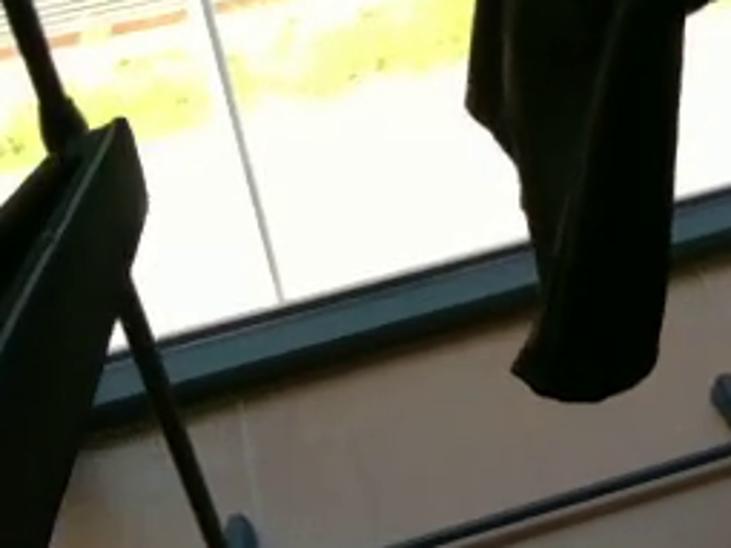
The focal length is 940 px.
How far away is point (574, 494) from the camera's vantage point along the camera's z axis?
4.422 feet

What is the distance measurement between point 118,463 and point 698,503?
0.881m

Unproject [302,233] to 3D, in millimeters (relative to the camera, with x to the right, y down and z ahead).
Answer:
(-100, -67, 1541)

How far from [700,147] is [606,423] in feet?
1.684

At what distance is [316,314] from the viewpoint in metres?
1.587

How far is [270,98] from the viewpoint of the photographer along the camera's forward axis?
53.19 inches

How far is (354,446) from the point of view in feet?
4.805

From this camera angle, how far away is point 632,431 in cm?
142.2

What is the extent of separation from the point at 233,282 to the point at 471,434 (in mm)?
458

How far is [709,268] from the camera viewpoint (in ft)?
5.316

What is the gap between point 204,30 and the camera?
1.252 meters

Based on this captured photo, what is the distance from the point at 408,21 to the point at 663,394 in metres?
0.701

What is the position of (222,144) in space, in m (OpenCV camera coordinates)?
(-0.208, -0.191, 1.379)

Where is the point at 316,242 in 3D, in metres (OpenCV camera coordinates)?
(-0.078, -0.054, 1.562)

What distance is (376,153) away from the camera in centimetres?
147.1

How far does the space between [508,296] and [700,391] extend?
341 millimetres

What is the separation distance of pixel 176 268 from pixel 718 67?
3.064ft

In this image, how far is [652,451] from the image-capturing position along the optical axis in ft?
4.580
